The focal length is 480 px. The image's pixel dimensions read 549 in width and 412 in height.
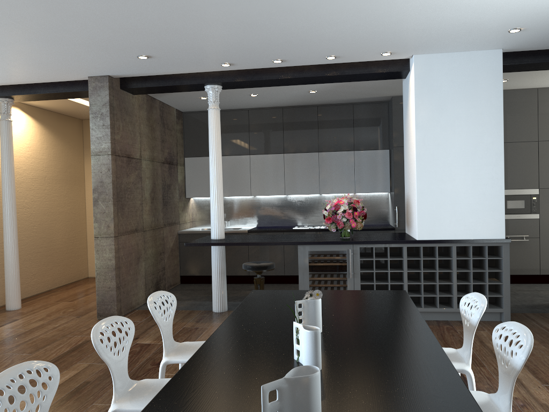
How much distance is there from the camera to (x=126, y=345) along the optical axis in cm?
268

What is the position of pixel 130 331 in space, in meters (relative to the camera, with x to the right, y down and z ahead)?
(-0.83, 0.72, 2.74)

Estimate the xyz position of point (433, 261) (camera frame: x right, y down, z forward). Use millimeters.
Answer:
(1861, 647, 5547)

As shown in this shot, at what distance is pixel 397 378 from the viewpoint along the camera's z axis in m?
1.94

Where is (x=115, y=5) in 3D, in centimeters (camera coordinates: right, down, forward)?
(-123, -156, 369)

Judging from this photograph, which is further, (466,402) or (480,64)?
(480,64)

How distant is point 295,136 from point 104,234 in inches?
146

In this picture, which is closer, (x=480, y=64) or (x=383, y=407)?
(x=383, y=407)

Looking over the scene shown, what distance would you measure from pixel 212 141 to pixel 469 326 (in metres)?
4.04

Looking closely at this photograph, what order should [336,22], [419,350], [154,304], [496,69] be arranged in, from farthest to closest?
[496,69], [336,22], [154,304], [419,350]

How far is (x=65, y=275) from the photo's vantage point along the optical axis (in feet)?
27.2

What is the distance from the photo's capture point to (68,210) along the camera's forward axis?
27.8 ft

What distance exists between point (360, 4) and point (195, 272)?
5464 millimetres

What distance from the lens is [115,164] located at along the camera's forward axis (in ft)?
19.3

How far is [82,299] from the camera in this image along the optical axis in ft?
23.3

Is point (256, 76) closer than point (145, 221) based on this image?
Yes

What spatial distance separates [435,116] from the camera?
5.27 metres

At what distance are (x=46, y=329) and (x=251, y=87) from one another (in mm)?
3849

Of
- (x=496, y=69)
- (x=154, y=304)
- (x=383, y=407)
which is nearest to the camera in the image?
(x=383, y=407)

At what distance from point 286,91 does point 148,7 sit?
3447mm

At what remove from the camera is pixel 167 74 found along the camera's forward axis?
5.82 meters

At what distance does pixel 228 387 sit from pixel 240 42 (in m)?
3.63

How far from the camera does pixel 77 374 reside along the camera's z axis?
4079 mm
